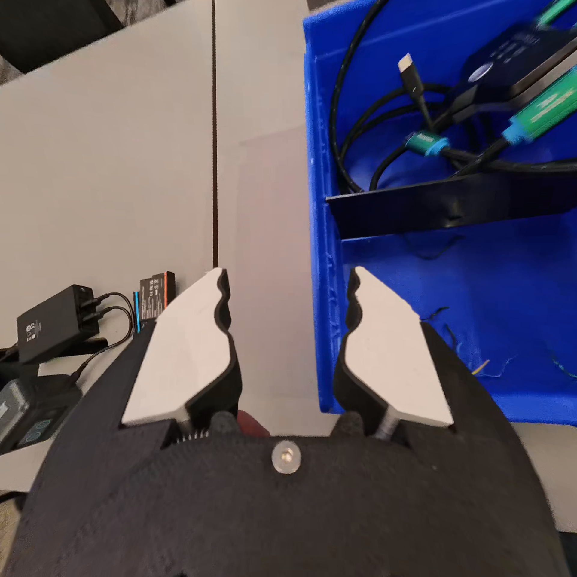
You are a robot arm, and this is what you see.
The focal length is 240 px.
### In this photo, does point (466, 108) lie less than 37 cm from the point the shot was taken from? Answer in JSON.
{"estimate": true}

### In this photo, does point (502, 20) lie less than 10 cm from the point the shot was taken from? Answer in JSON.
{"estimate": false}

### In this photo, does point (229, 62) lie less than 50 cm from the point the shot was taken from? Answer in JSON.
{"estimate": true}

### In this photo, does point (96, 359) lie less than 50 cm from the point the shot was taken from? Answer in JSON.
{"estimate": true}

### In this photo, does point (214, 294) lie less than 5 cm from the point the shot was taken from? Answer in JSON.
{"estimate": false}

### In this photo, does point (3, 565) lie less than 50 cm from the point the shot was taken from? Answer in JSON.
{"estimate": false}

